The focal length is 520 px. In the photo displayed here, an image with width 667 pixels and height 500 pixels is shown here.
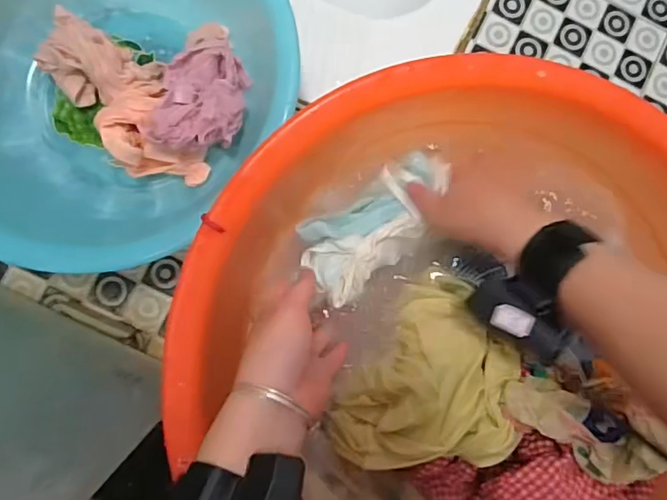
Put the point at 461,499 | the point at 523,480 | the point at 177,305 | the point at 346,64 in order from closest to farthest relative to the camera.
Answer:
the point at 177,305
the point at 523,480
the point at 461,499
the point at 346,64

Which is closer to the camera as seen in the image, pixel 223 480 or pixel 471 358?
pixel 223 480

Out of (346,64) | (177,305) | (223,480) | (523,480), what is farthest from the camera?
(346,64)

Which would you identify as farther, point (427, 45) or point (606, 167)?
point (427, 45)

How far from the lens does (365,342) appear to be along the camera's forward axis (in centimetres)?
48.0

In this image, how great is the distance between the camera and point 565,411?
0.390 meters

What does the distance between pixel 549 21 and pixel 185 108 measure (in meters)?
0.380

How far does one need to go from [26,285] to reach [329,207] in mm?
298

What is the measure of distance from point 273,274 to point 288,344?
0.110 meters

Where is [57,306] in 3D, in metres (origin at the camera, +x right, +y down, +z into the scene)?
(-0.261, 0.051, 0.522)

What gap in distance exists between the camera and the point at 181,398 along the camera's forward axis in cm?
37.8

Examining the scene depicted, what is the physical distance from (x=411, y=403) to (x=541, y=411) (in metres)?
0.102

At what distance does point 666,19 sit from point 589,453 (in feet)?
1.462

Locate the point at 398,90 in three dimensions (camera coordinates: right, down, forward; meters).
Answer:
(0.050, -0.123, 0.387)

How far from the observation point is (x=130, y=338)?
51.1 centimetres

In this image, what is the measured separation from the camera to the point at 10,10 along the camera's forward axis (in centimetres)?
47.4

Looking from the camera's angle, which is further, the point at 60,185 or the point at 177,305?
the point at 60,185

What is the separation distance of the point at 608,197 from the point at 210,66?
0.384 metres

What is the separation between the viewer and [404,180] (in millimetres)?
476

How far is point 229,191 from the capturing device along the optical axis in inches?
14.65

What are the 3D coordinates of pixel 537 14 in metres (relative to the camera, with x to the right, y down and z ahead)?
(0.216, -0.249, 0.517)

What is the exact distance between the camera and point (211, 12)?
0.493m

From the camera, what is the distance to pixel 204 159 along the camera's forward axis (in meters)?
0.495
